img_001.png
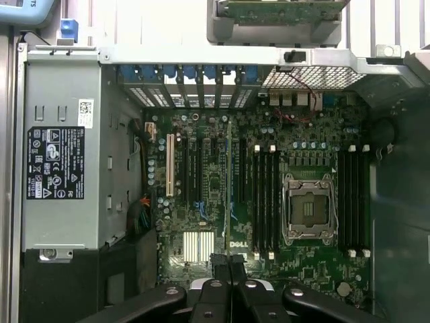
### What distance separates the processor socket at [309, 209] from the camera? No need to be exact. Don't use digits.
thirty-eight centimetres

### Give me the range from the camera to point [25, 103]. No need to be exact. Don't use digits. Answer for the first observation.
twenty-three centimetres

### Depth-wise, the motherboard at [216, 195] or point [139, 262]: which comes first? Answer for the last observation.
point [139, 262]

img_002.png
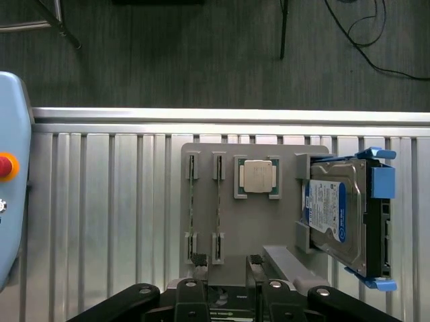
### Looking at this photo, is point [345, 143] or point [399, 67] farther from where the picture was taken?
point [399, 67]

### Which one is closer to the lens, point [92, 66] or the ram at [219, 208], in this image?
the ram at [219, 208]

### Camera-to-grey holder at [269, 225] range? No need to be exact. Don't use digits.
thirty-seven centimetres

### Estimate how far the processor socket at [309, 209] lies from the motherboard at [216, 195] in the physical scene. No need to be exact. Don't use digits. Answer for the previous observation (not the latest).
fourteen centimetres

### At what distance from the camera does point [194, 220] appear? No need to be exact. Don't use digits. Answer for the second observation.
thirty-six centimetres

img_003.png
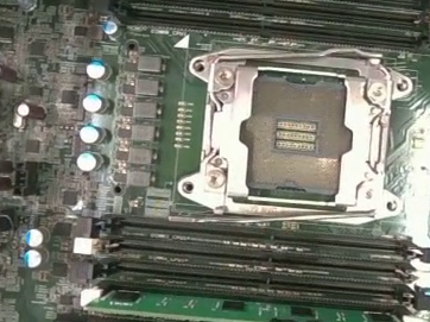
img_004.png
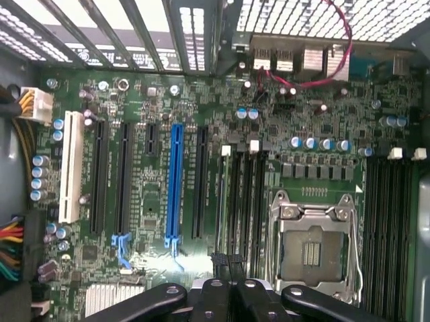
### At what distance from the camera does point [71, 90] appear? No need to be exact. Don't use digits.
twenty-two centimetres

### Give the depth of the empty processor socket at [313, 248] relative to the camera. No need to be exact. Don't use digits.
twenty-two centimetres

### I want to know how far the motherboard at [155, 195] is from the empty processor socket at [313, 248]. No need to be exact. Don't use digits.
fourteen centimetres

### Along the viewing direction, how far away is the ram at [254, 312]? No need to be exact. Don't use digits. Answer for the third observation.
twenty centimetres

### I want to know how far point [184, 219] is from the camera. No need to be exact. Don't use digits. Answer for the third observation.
twenty-two centimetres

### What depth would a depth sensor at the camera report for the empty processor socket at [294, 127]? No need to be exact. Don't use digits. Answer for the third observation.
twenty-one centimetres

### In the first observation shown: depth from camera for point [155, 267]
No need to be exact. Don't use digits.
thirty-four centimetres

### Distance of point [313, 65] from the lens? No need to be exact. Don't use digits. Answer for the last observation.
twenty centimetres

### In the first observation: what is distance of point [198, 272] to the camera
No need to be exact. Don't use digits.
thirty-seven centimetres

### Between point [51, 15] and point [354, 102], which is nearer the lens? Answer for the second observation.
point [51, 15]

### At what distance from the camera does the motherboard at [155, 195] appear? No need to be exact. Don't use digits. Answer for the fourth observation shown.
twenty-two centimetres

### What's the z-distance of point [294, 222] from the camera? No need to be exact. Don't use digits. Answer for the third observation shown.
twenty-two centimetres

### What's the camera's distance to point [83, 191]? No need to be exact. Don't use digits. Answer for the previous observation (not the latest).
twenty-three centimetres

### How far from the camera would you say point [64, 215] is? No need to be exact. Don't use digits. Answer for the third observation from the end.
thirty-seven centimetres

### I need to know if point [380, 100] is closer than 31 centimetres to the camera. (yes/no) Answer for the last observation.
yes

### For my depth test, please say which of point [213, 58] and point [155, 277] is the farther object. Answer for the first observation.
point [155, 277]

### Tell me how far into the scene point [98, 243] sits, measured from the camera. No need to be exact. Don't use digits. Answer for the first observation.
twenty-three centimetres

